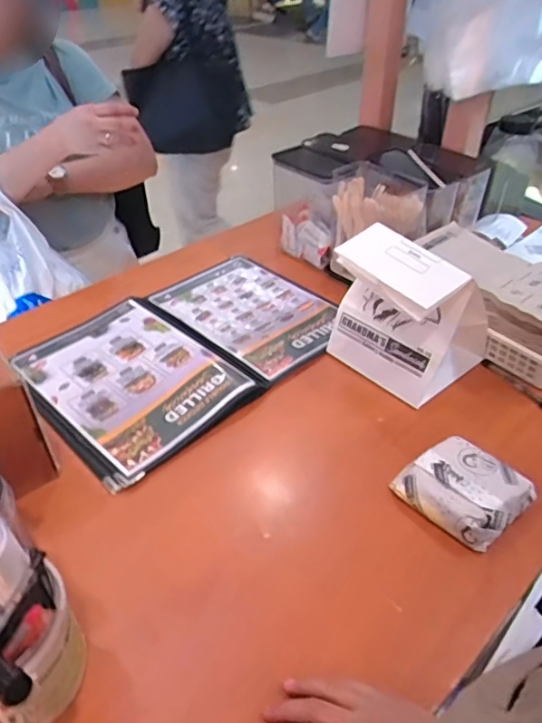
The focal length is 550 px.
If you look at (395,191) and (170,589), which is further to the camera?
(395,191)

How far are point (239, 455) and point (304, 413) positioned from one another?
10.7 centimetres

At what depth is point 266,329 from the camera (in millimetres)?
879

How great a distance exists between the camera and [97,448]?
2.228ft

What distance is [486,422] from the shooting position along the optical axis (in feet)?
2.376

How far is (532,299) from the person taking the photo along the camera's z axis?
73.8 centimetres

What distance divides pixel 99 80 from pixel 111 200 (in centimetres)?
24.7

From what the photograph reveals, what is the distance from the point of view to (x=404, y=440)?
0.699 metres

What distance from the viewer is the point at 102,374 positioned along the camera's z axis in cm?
78.7

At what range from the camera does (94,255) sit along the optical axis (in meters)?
1.274

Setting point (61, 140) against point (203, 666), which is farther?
point (61, 140)

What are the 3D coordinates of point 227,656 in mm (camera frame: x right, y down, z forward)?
(-39, 264, 492)

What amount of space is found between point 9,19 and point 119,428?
90.9 cm

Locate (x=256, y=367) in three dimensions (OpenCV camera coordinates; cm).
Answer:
(-2.0, 0.9, 79.8)

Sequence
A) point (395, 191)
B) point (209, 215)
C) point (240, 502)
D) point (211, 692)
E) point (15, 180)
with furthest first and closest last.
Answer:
point (209, 215) → point (15, 180) → point (395, 191) → point (240, 502) → point (211, 692)

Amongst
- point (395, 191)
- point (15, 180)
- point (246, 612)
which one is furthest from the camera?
point (15, 180)

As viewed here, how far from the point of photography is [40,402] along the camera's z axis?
739mm

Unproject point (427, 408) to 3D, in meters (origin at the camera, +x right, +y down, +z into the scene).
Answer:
(0.209, 0.062, 0.734)

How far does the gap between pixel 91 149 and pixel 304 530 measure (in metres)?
0.758

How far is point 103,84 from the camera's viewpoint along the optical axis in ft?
3.840

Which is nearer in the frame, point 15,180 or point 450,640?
point 450,640

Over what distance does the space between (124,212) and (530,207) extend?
37.62 inches

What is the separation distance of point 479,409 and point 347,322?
215 millimetres
